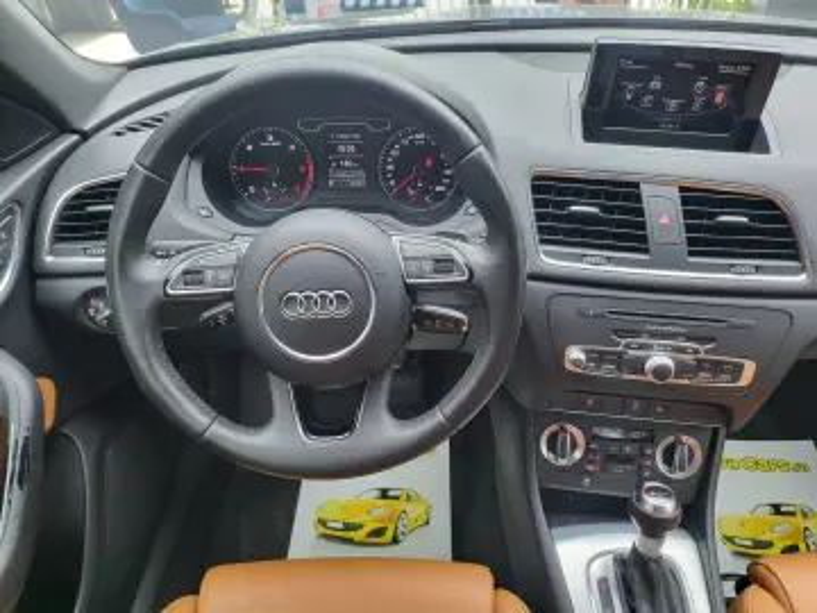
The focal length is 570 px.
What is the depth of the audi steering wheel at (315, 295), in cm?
53.0
